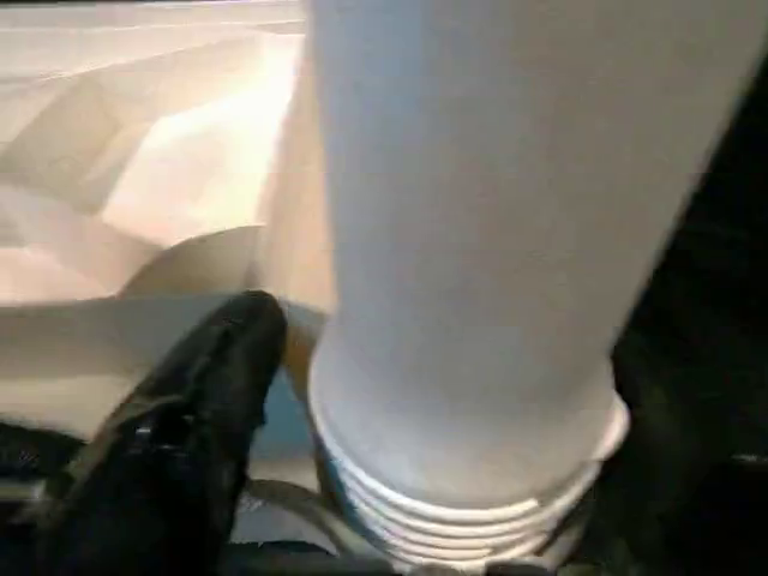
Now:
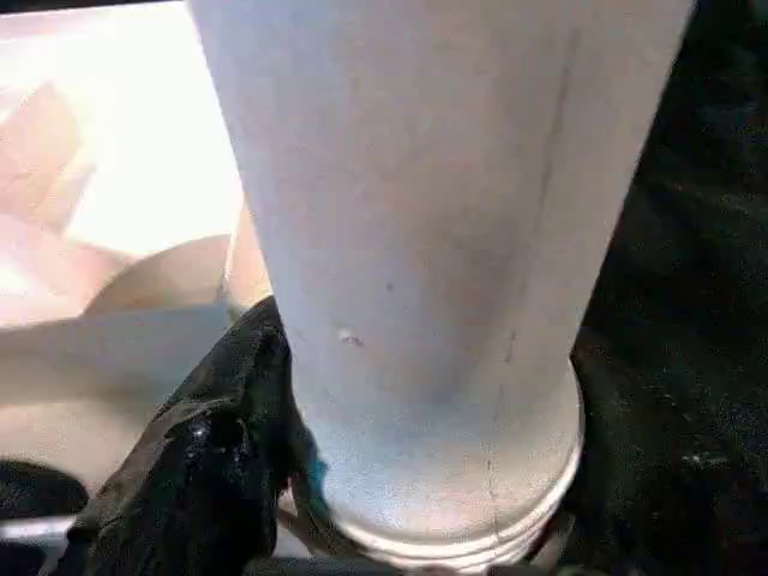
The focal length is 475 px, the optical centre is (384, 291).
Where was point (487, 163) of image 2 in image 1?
out of view
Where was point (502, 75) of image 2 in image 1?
out of view
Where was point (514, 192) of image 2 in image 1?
out of view
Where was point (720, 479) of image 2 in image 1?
on the gripper
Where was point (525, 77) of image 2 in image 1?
out of view
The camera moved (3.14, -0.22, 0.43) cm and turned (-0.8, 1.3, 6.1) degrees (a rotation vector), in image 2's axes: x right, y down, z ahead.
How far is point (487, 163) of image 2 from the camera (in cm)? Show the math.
In image 1: out of view, so can't triangulate
Estimated depth ~ 4.7 cm
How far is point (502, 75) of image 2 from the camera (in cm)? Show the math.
In image 1: out of view, so can't triangulate
Estimated depth ~ 4.2 cm
